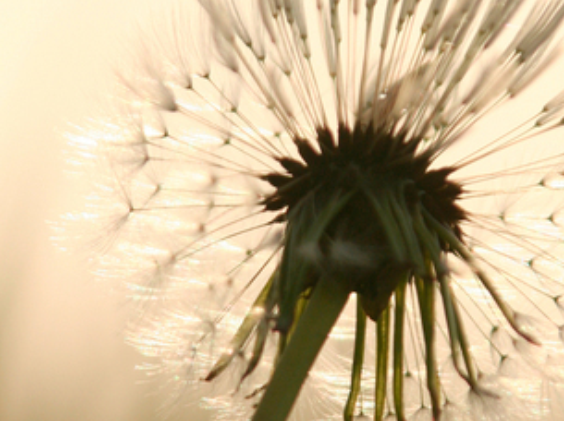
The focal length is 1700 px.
The estimated width of the dark center of seed head seen at (365, 207) is 1.3 cm.
In camera coordinates, the dark center of seed head seen at (365, 207) has a depth of 11.7 cm.
